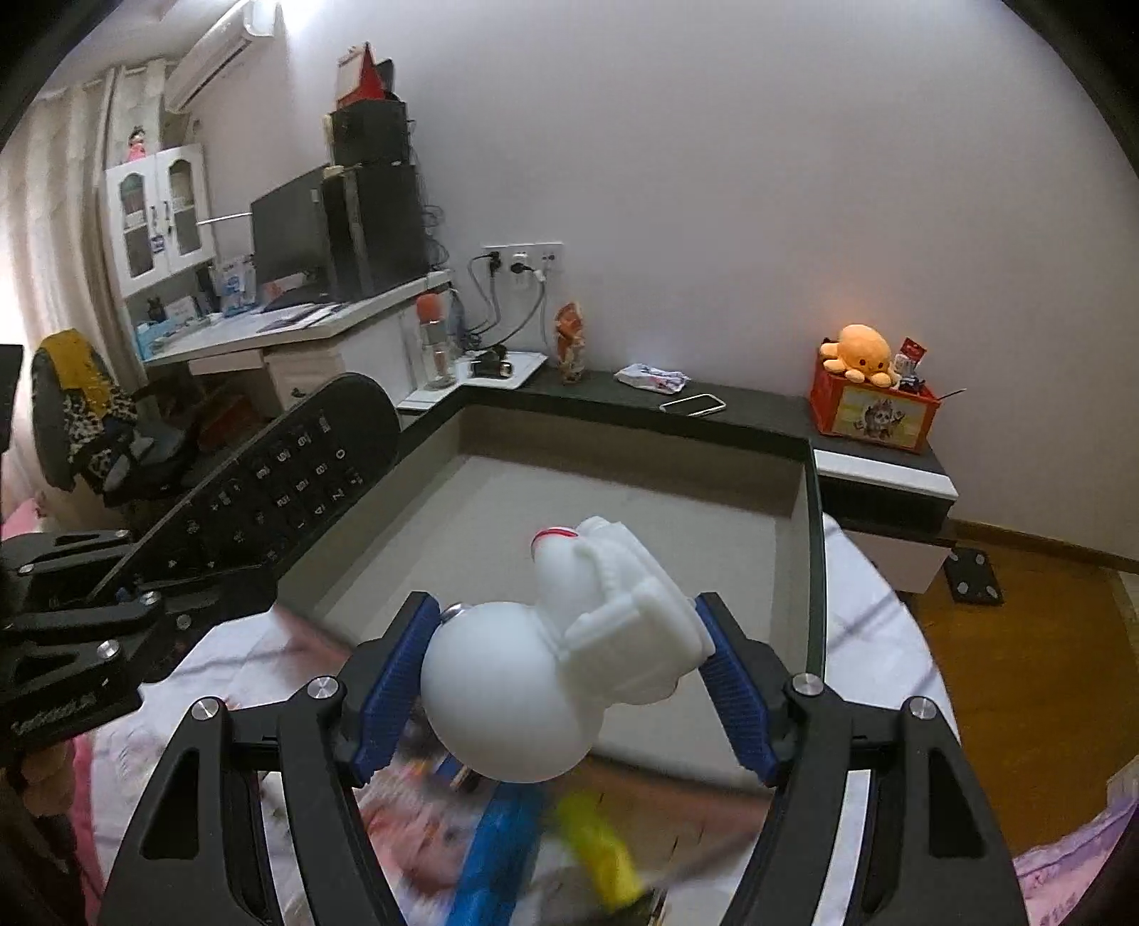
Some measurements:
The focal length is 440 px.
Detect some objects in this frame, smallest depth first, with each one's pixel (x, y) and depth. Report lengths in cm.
1. blue plastic object: [743, 714], 6.9 cm
2. blue plastic object: [385, 712], 7.3 cm
3. gray storage box: [731, 511], 29.2 cm
4. orange octopus plush toy: [860, 353], 81.1 cm
5. red box: [840, 406], 88.7 cm
6. black speaker: [376, 232], 94.0 cm
7. black computer monitor: [289, 233], 111.6 cm

